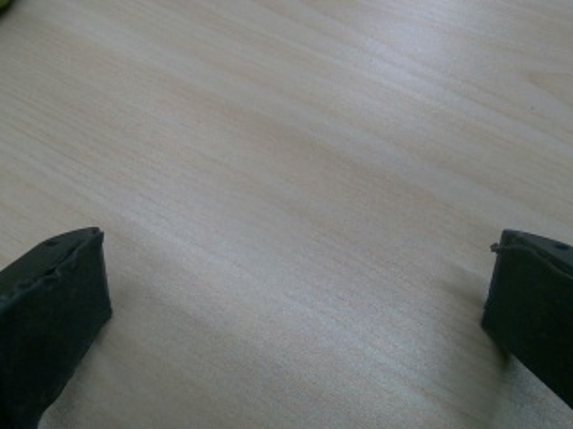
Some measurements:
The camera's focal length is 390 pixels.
In this image, the depth of the point at column 493, row 172 is roughly 12.2cm.
From the camera's viewpoint, the closer of the point at column 52, row 43 and the point at column 213, row 349 is the point at column 213, row 349.
From the viewpoint of this photo, the point at column 443, row 344 is 9.8cm away.
The point at column 443, row 344 and the point at column 224, row 81 are 10.3cm apart.
The depth of the point at column 316, row 256 is 10.6cm.
The distance between the lens and the point at column 224, row 81 is 13.1cm.
The picture puts the point at column 385, row 254 at a depth of 10.8cm.
